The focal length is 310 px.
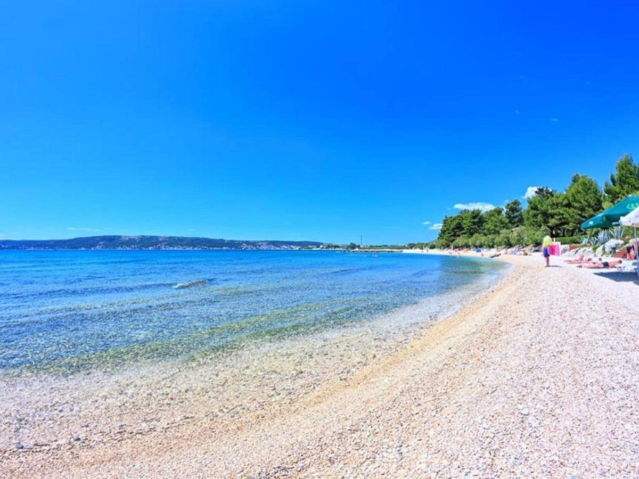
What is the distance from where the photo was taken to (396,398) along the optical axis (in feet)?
14.0

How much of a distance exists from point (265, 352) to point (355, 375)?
7.97 feet

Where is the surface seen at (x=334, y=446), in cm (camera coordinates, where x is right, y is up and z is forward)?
(16, -217, 327)

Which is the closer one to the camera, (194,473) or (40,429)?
(194,473)

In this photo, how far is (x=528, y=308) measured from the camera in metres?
8.67

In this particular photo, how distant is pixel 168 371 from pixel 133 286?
17.1 m

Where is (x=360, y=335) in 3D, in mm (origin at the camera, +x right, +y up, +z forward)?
(1111, -2587, 8406)

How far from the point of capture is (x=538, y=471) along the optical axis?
2.42 metres

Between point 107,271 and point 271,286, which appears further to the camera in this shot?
point 107,271

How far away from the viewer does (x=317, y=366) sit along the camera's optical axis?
20.5ft

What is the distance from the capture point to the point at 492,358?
5.12 m

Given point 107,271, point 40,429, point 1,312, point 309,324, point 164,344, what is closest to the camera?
point 40,429

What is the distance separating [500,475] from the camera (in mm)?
2434

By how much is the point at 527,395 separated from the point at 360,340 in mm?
4580

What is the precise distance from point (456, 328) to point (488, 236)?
246ft

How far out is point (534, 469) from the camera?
2443mm

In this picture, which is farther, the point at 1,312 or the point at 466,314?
the point at 1,312

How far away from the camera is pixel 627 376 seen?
3812mm

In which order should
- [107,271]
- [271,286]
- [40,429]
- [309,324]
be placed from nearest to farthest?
[40,429], [309,324], [271,286], [107,271]

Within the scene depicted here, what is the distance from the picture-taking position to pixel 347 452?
3.12m

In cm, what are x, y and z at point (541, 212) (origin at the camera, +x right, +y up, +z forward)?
(3568, 432, 5012)

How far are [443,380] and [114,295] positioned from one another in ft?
58.5

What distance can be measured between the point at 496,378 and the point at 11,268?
53.9 meters
